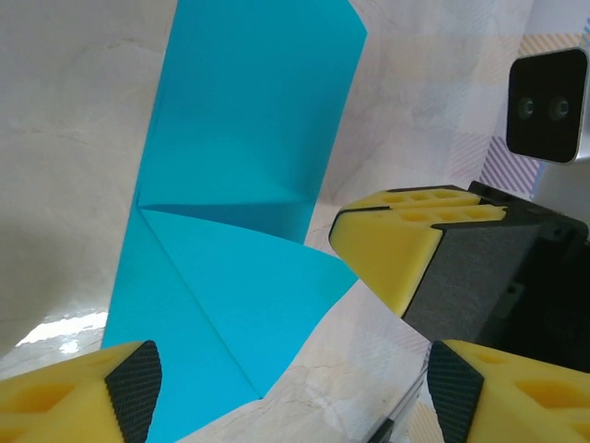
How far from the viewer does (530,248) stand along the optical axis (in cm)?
12.5

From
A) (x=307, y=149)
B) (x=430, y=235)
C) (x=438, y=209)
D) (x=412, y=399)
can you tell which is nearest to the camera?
(x=430, y=235)

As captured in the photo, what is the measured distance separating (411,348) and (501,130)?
0.39m

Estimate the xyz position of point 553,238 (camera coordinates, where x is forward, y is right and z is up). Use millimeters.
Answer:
(129, 95, -6)

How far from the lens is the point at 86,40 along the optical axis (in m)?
0.08

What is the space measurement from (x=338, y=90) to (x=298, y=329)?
133 millimetres

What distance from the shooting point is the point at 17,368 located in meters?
0.09

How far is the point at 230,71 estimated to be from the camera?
0.12 m

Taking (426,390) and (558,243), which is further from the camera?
(426,390)

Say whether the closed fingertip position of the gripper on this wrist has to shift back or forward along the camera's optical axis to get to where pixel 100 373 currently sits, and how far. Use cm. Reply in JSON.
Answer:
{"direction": "back", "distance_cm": 2.1}

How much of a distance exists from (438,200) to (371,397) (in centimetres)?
33.0

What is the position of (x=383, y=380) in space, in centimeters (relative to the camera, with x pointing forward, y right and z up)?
(42.7, 11.0, -18.7)

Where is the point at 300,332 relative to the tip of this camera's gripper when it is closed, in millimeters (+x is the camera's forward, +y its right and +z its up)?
(123, 6, -30)

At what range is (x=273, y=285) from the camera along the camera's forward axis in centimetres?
17.6

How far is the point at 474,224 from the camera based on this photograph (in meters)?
0.12

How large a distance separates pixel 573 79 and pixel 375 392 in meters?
0.37

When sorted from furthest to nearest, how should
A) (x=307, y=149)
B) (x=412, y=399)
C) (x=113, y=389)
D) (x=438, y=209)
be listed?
(x=412, y=399) > (x=307, y=149) > (x=438, y=209) > (x=113, y=389)

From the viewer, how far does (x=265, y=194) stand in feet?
0.50

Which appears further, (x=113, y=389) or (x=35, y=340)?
(x=35, y=340)

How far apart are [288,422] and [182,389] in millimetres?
122

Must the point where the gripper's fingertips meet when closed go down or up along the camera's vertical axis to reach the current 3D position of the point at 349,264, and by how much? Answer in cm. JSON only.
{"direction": "up", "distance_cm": 1.9}

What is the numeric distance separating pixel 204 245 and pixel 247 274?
0.105ft

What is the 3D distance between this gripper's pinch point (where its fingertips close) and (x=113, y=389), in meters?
0.04

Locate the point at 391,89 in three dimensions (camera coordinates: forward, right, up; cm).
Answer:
(22.8, 6.4, 8.4)

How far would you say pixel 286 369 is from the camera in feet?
0.70

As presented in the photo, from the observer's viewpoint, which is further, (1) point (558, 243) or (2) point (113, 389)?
(1) point (558, 243)

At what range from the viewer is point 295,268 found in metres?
0.19
